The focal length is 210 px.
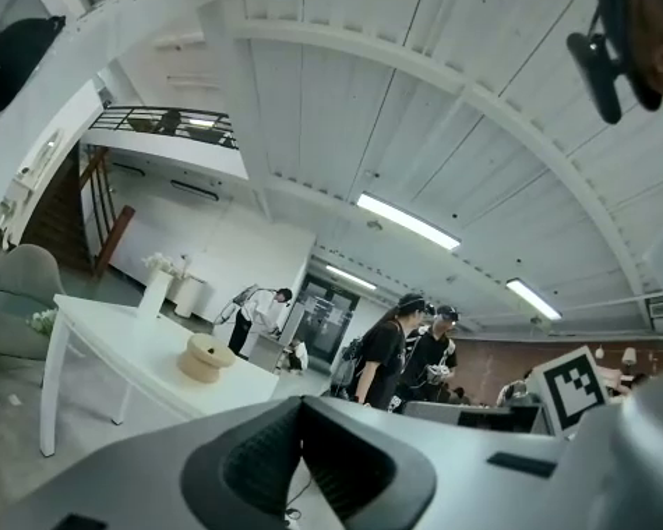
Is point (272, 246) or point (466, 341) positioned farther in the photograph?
point (466, 341)

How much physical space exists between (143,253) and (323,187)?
147.27 inches

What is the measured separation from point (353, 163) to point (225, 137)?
2559 mm

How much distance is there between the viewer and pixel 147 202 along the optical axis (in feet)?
11.706

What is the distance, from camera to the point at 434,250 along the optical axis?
3089mm

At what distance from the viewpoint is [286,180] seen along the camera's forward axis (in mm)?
2931

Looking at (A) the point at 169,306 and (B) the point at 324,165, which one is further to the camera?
(A) the point at 169,306

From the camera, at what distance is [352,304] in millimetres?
5021

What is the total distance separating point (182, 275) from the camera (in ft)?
2.612

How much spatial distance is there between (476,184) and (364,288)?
3.422 m

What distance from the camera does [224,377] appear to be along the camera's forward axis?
0.577m

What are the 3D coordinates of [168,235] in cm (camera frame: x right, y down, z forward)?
(-322.1, -70.5, 349.1)

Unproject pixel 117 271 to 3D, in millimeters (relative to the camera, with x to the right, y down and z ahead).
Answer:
(-4370, -23, 3068)

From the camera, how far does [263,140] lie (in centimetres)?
229.4

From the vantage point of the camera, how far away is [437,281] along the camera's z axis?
4.019 m

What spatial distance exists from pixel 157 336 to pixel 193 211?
4.072 m

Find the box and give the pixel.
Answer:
(211, 354)

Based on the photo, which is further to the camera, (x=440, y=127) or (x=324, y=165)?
(x=324, y=165)
